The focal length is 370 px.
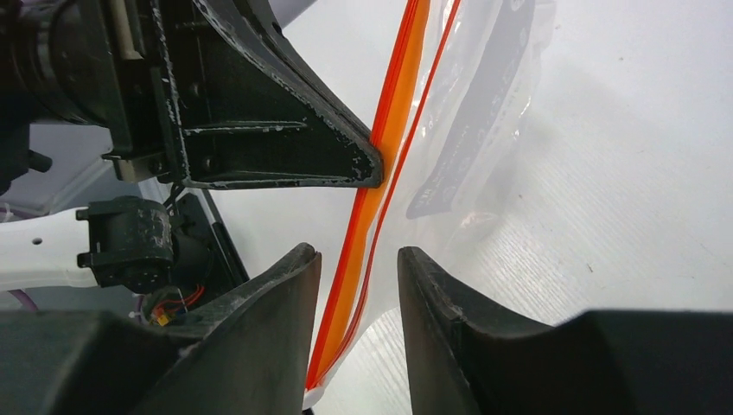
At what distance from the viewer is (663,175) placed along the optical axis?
0.334 metres

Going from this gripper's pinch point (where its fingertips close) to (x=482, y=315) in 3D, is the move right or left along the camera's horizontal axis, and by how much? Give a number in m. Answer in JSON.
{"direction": "right", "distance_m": 0.027}

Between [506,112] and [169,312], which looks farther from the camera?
[169,312]

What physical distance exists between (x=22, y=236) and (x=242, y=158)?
0.305 m

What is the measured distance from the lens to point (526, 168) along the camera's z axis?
37.8cm

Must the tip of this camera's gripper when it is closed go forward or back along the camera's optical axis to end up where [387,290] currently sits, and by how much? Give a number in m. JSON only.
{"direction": "forward", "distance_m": 0.242}

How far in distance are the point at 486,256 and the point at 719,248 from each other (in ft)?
0.607

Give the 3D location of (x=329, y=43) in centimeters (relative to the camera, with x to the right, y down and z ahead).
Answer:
(-4.7, -22.6, 51.7)

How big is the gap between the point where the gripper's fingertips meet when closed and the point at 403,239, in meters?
0.268

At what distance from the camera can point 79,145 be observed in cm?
60.0

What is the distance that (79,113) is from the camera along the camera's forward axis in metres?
0.162

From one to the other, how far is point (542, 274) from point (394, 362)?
0.541 feet

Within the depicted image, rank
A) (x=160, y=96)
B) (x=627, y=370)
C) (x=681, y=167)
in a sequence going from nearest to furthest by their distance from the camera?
1. (x=627, y=370)
2. (x=160, y=96)
3. (x=681, y=167)

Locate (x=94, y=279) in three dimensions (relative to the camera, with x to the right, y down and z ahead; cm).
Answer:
(-25.4, 7.0, 34.8)

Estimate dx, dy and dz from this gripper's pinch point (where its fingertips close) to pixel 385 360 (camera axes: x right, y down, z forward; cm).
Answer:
(2.4, 13.5, 22.2)

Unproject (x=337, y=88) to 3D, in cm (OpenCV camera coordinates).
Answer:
(-3.4, -15.4, 49.0)

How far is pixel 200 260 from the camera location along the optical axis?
1.474 feet

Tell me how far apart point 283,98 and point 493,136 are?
311mm

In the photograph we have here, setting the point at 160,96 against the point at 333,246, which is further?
the point at 333,246

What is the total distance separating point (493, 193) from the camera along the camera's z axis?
38.2 centimetres

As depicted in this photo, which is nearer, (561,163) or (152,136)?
(152,136)

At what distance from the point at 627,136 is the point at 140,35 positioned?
400 mm

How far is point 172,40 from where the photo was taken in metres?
0.134

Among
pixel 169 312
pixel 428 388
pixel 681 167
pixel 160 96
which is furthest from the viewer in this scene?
pixel 169 312

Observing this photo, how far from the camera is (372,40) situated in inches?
19.38

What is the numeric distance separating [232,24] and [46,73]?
88 millimetres

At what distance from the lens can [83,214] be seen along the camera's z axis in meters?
0.348
